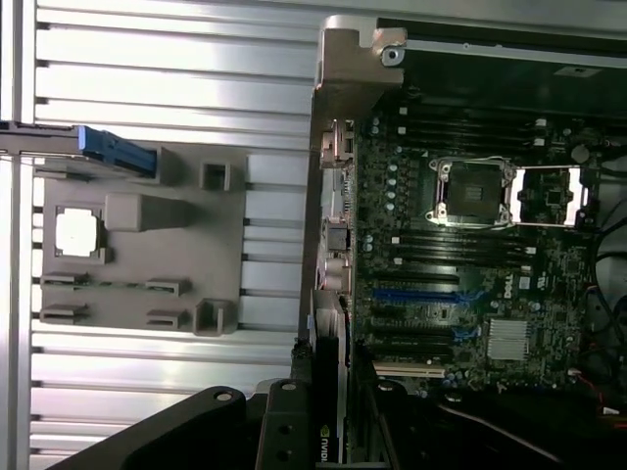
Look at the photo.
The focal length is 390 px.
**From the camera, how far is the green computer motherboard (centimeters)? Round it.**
About 42 centimeters

